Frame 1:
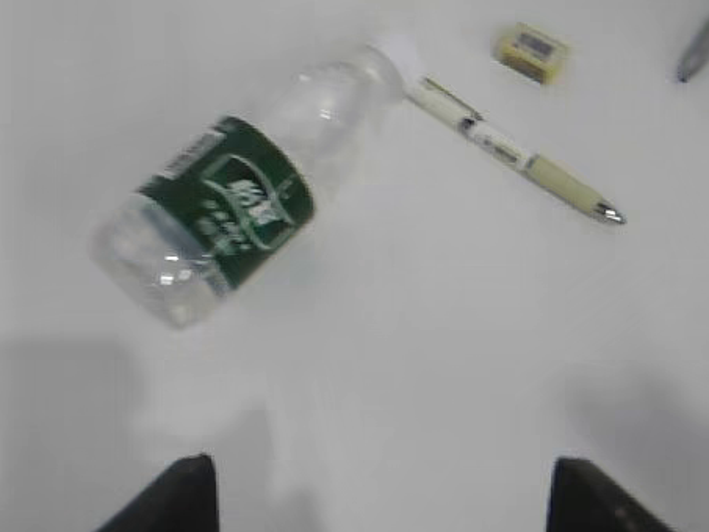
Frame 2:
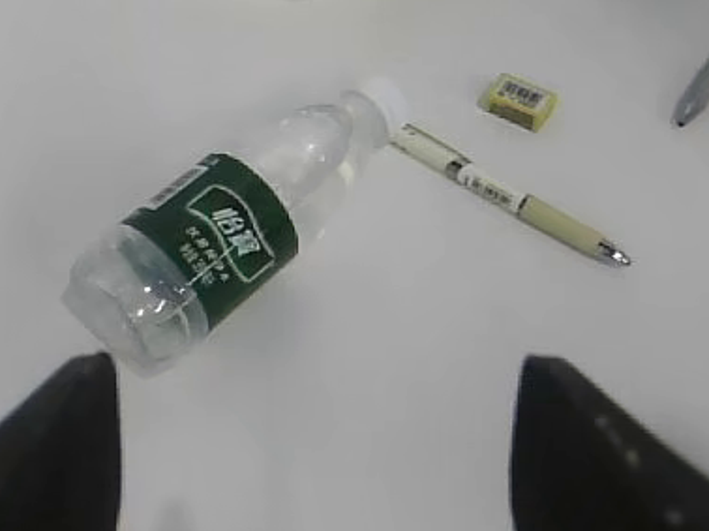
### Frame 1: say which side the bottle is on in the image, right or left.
Left

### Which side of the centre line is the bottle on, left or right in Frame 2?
Left

